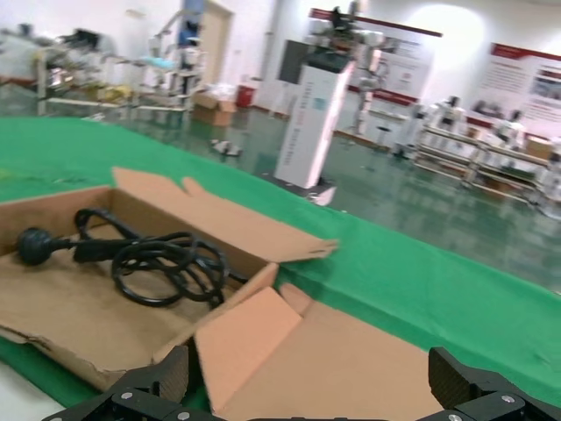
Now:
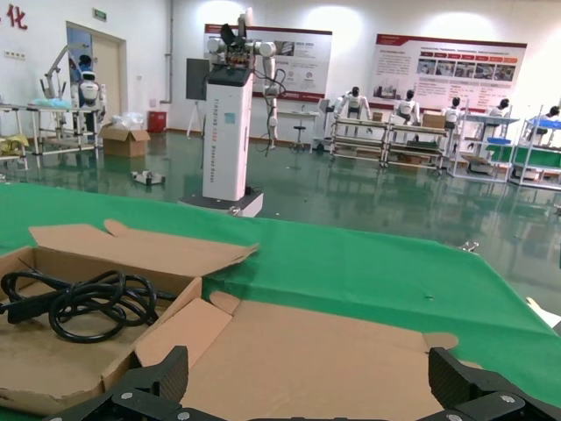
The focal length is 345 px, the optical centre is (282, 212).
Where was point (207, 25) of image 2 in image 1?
[313, 10]
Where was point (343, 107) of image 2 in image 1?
[435, 116]
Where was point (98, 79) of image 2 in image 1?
[202, 46]
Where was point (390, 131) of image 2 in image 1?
[483, 151]
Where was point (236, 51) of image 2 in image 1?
[340, 36]
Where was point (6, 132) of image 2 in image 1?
[114, 82]
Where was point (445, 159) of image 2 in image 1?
[540, 194]
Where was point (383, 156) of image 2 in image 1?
[468, 176]
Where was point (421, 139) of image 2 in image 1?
[517, 167]
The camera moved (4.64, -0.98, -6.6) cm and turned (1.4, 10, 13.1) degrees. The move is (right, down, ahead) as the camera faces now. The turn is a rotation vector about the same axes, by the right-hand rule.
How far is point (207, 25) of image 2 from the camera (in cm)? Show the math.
In image 1: (313, 10)
Lens distortion: small
Without the rotation = (313, 10) rotated by (-1.4, -10, -13.1) degrees = (208, 24)
Disparity in x = 208 - 207 = 1 px, too small to triangulate
Depth ≈ 633.4 cm
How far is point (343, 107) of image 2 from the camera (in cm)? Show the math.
In image 1: (435, 116)
Lens distortion: small
Without the rotation = (435, 116) rotated by (-1.4, -10, -13.1) degrees = (344, 106)
Disparity in x = 344 - 343 = 1 px, too small to triangulate
Depth ≈ 603.0 cm
